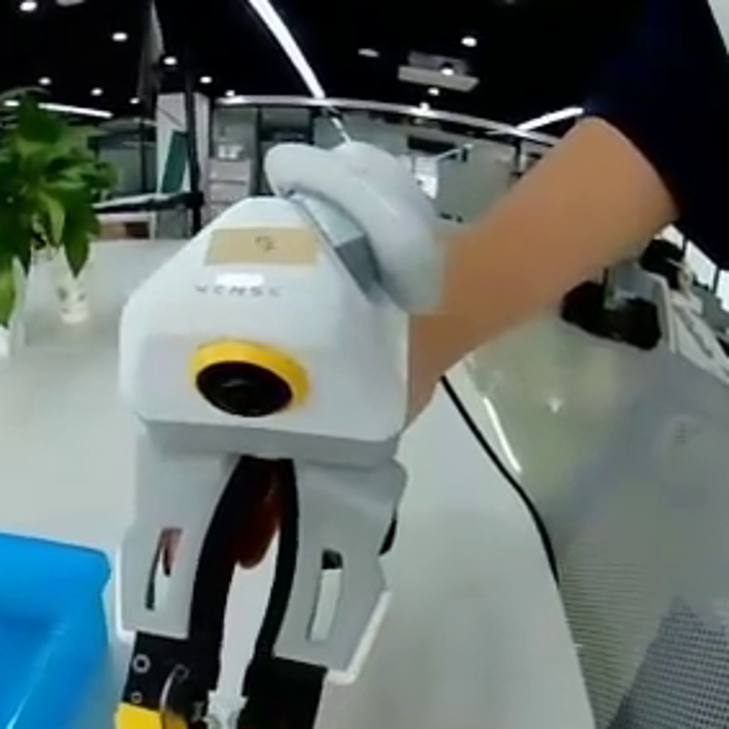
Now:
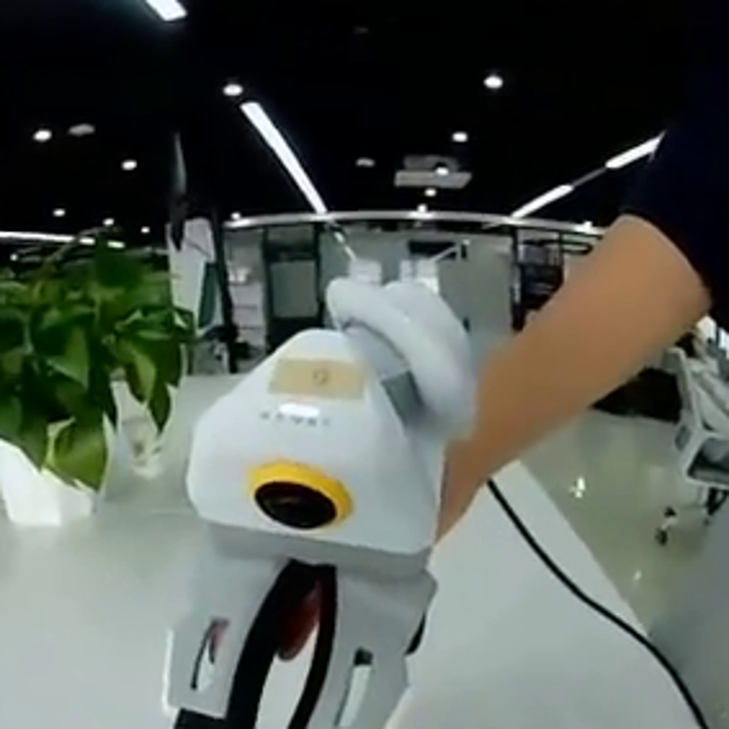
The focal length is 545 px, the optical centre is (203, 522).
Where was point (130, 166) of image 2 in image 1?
[120, 38]
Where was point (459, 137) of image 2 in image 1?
[468, 42]
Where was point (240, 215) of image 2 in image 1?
[235, 93]
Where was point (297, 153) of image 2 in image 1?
[296, 37]
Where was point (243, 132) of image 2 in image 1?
[241, 12]
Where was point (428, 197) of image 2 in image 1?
[432, 95]
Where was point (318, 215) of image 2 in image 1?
[315, 99]
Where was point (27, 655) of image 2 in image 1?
out of view
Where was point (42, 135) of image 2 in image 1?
[28, 6]
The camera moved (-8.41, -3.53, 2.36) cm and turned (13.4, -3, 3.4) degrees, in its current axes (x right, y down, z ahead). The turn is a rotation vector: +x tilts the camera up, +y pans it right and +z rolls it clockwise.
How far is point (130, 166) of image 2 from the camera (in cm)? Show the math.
Same point in image 1: (120, 38)
Lens distortion: too large to triangulate
Estimated depth ≈ 418.6 cm
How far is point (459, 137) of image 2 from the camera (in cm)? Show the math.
Same point in image 1: (468, 42)
Lens distortion: too large to triangulate
Estimated depth ≈ 357.5 cm
